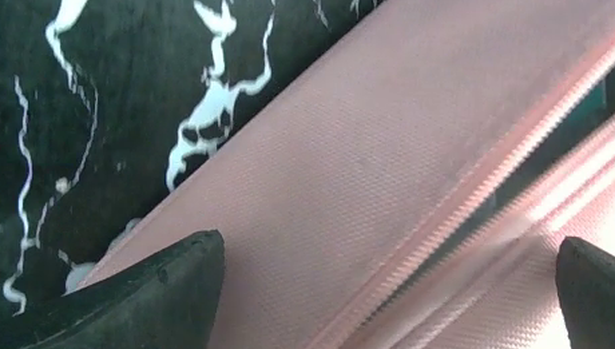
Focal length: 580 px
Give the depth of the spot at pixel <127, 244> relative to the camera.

0.187 meters.

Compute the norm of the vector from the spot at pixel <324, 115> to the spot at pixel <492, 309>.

0.073 meters.

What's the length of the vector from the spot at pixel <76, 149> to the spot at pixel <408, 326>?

0.106 meters.

